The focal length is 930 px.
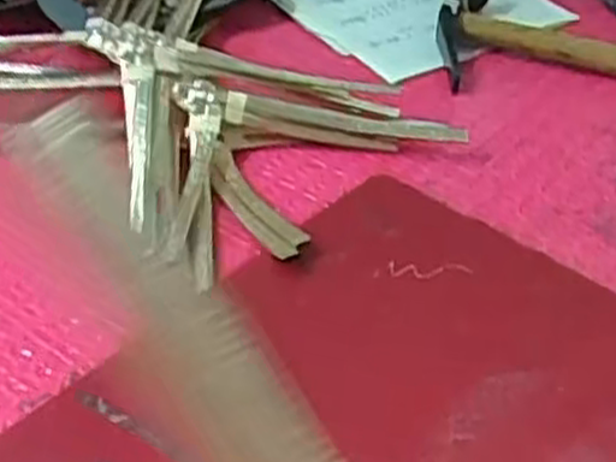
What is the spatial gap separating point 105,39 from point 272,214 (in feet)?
0.538

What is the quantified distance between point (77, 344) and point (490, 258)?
193mm

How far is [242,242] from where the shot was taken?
480mm

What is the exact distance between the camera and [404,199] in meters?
0.478

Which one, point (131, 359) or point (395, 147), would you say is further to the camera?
point (395, 147)

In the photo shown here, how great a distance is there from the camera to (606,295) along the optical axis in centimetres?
43.7

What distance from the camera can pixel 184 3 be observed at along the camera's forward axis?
0.629 metres

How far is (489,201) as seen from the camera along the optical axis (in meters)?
0.521

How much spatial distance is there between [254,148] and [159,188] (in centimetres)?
8.3

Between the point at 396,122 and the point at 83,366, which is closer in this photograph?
the point at 83,366

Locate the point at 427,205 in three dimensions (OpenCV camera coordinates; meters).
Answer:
(0.062, -0.013, 0.474)

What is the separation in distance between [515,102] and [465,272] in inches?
7.58

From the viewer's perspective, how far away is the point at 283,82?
0.548 meters

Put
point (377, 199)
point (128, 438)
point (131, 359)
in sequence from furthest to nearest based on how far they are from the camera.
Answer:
point (377, 199) > point (131, 359) > point (128, 438)

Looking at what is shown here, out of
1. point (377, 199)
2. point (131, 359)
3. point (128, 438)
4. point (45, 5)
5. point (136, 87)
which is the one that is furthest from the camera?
point (45, 5)

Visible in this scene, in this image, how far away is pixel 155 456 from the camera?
0.356 meters

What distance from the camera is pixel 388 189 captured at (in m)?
0.484

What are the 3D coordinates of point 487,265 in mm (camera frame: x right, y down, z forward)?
(86, 17, 441)

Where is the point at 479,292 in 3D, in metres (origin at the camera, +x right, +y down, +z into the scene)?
(0.079, 0.029, 0.425)

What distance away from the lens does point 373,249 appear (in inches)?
17.48

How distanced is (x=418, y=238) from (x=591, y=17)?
0.321 metres

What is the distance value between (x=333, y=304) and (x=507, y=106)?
0.228m
